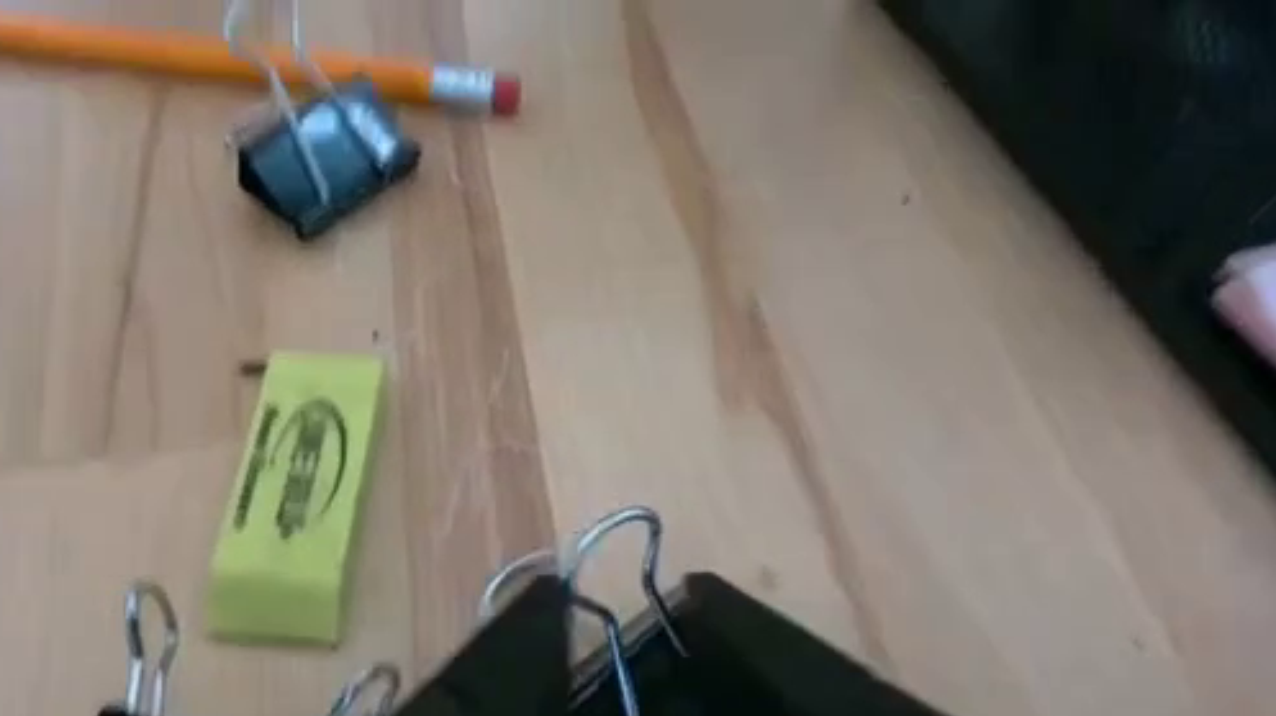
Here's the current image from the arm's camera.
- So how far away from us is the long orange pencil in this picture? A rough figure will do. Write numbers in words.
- Nineteen centimetres
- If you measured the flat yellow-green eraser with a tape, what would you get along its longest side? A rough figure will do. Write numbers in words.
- Five centimetres
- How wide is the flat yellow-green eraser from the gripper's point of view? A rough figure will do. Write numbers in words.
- Two centimetres
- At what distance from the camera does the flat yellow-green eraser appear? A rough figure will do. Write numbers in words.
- Thirteen centimetres
